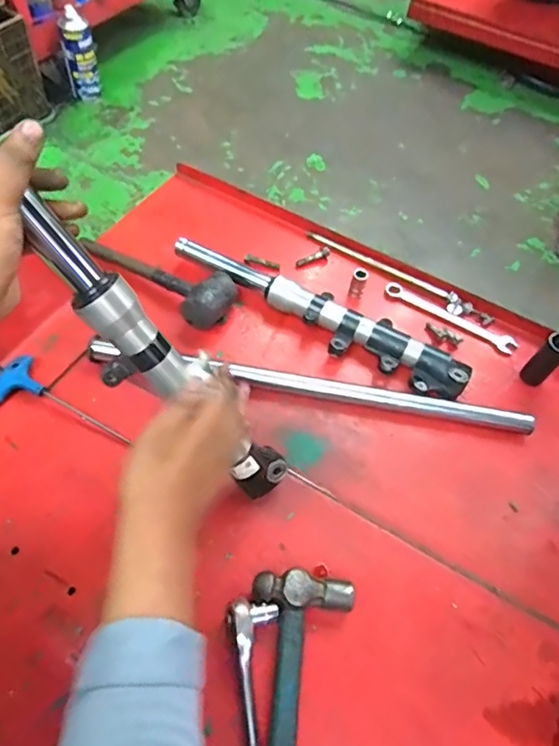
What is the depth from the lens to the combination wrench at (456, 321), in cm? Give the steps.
Edges: (386, 285), (516, 349)
Real size across the view: about 20.6 cm
Size in the image = sqrt((516 - 386)^2 + (349 - 285)^2) = 145 px
Focal length: about 510 px
Distance from the camera = focal length * real size / size in the image = 510 * 20.6 / 145 = 72.5 cm
